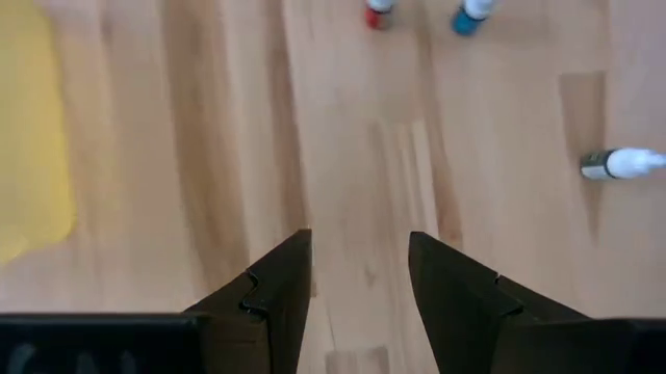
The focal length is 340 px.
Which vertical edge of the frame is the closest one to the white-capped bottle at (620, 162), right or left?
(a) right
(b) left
(a) right
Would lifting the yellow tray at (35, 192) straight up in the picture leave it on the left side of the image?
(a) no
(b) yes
(b) yes
